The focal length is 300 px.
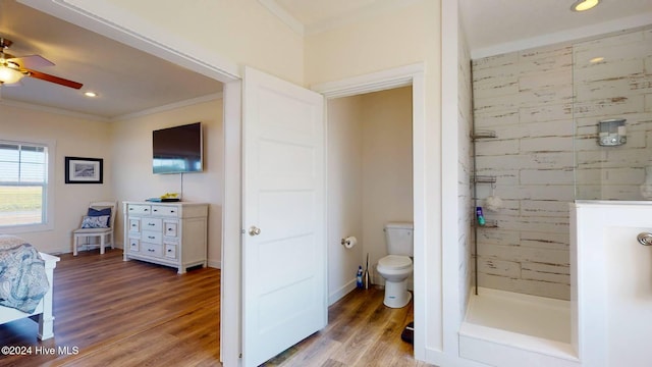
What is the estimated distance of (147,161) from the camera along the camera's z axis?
17.4ft

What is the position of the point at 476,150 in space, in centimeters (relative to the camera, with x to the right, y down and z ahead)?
(149, -33, 299)

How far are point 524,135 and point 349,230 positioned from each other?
6.31ft

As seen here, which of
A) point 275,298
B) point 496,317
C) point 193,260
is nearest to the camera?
point 275,298

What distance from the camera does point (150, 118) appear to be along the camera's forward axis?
5.27m

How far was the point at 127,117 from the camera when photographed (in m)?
5.61

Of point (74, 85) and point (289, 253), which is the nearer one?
point (289, 253)

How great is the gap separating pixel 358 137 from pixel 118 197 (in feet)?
16.2

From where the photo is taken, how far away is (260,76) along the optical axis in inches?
78.7

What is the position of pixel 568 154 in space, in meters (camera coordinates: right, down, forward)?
(2.09, -0.25, 2.59)

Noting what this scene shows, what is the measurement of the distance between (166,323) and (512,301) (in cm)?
311

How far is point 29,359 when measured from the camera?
2074 mm

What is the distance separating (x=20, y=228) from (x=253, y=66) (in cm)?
527

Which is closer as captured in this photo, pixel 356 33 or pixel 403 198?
pixel 356 33

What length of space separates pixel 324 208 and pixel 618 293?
6.16ft

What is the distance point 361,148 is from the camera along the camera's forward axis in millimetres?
3617

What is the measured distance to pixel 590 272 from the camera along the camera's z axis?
1701 millimetres

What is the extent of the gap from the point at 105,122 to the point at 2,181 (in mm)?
1809

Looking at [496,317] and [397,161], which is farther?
[397,161]

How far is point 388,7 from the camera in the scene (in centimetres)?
220

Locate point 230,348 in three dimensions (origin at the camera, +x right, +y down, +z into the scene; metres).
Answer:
(-0.62, 1.08, 1.97)

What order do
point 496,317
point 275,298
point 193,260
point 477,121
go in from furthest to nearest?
1. point 193,260
2. point 477,121
3. point 496,317
4. point 275,298

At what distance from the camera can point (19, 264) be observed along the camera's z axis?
221 cm
